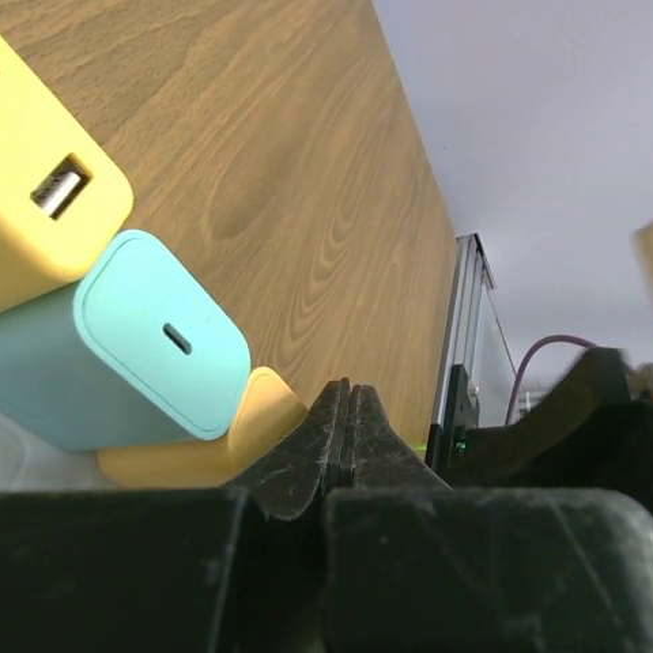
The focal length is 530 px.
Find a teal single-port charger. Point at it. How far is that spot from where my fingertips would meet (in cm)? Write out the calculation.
Where the fingertips would meet: pixel (350, 392), depth: about 14.9 cm
Teal single-port charger: pixel (127, 357), depth: about 9.1 cm
Forward = object depth - fingertip depth = 9.1 - 14.9 = -5.8 cm
Right of the fingertips: about -3.6 cm
Down from the fingertips: about -1.2 cm
Total distance = sqrt(forward^2 + right^2 + down^2) = sqrt((-5.8)^2 + (-3.6)^2 + (-1.2)^2) = 6.9 cm
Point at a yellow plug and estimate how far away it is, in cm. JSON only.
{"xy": [30, 200], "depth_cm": 7.5}
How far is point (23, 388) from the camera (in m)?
0.10
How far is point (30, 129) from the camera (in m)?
0.08
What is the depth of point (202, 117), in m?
0.23
